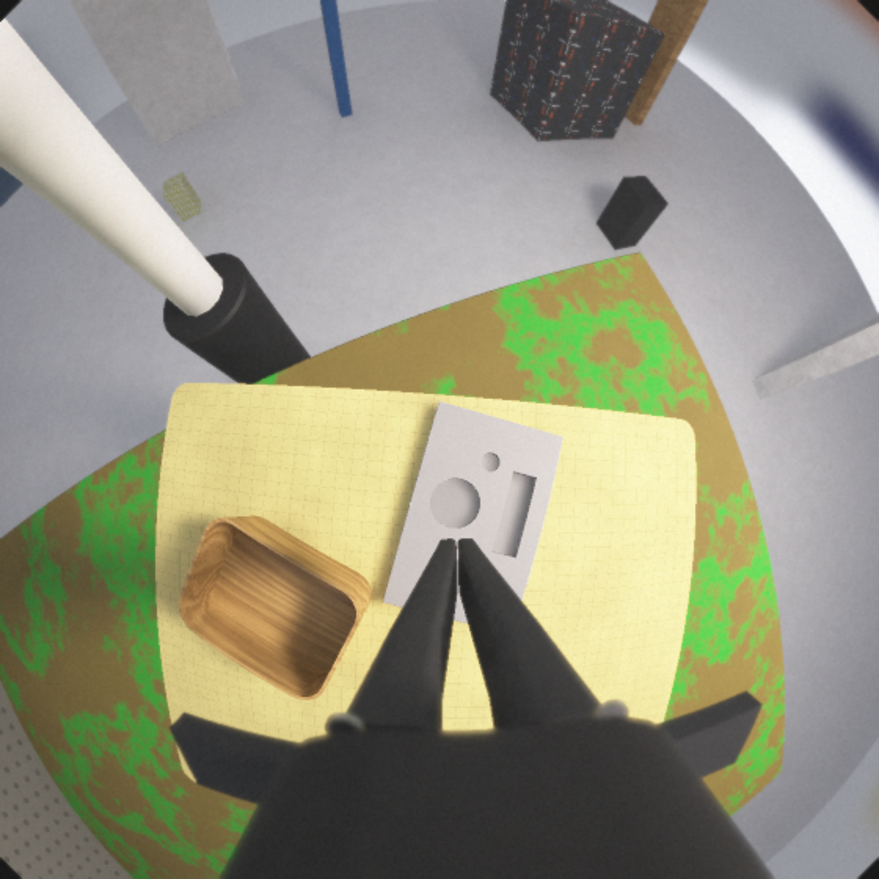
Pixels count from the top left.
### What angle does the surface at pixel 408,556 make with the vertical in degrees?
90 deg

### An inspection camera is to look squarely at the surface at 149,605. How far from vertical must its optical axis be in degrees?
1 deg

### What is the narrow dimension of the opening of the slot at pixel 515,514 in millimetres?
18 mm

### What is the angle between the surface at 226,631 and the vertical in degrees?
0 deg

